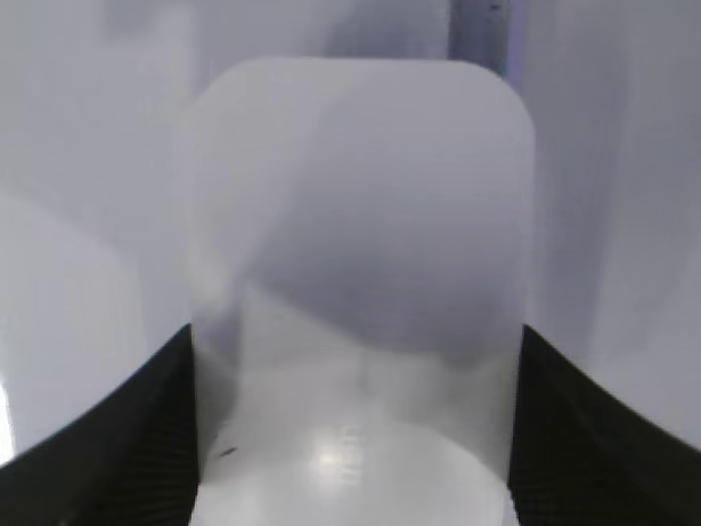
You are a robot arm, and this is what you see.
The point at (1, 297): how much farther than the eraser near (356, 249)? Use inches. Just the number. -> 2.0
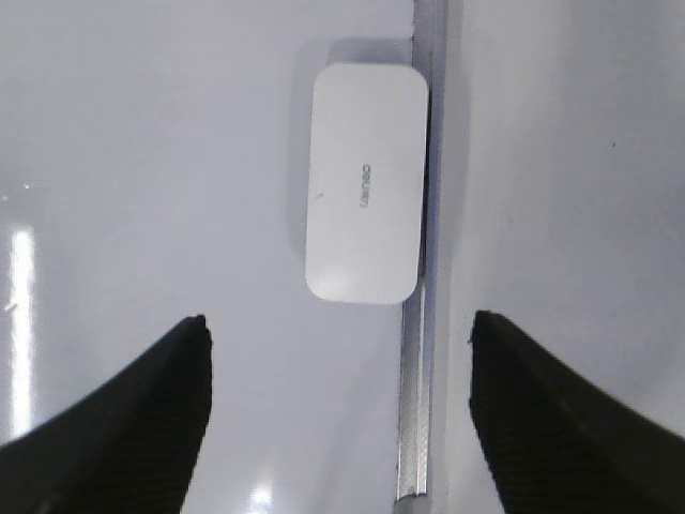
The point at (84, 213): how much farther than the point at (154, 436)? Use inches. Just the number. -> 9.0
